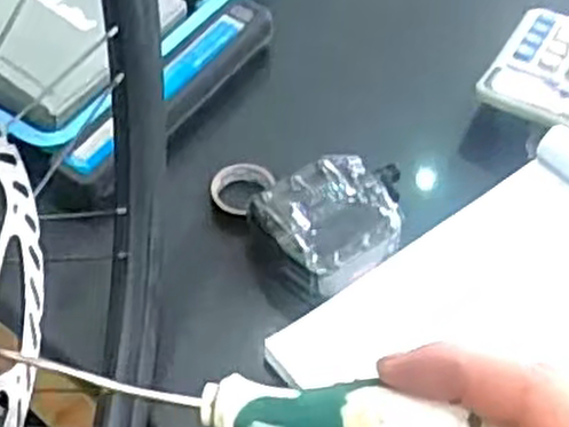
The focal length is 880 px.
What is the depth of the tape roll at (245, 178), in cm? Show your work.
Endpoints: (261, 166), (220, 211)
Real span ≈ 4.9 cm
Span in pixels = √((261 − 220)² + (211 − 166)²) = 61 px
Distance = focal length × real span ÷ span in pixels = 880 × 4.9 ÷ 61 = 70.7 cm
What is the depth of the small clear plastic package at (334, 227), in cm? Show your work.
Endpoints: (270, 250), (400, 173)
Real span ≈ 11.3 cm
Span in pixels = √((400 − 270)² + (250 − 173)²) = 151 px
Distance = focal length × real span ÷ span in pixels = 880 × 11.3 ÷ 151 = 65.9 cm
